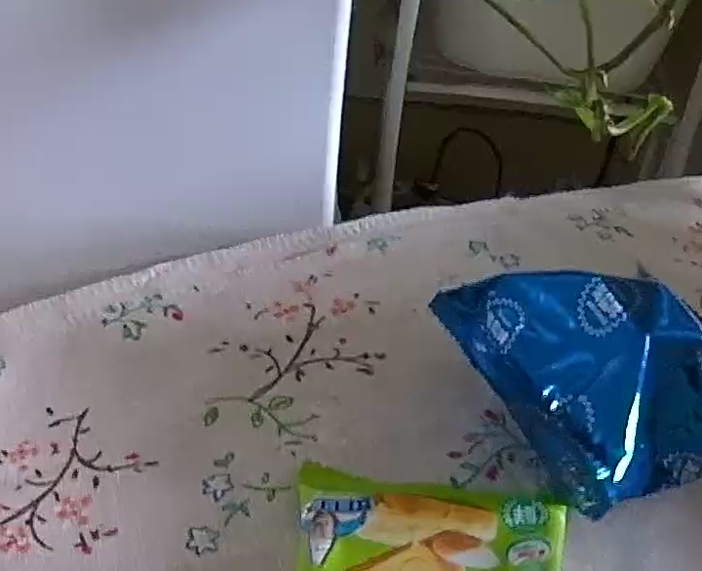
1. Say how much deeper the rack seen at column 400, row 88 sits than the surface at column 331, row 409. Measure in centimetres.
approx. 30.3 centimetres
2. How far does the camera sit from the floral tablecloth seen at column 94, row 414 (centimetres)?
approx. 21.3 centimetres
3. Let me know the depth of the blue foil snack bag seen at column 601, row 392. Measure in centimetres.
approx. 17.2 centimetres
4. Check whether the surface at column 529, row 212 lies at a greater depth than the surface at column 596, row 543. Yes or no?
yes
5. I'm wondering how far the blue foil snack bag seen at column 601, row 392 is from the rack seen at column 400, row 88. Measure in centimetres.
approx. 38.9 centimetres
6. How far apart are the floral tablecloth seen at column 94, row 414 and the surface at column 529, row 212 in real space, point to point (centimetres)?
approx. 20.4 centimetres
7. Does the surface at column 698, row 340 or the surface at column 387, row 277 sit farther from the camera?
the surface at column 387, row 277
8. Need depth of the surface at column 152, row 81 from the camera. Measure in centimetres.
approx. 24.1 centimetres
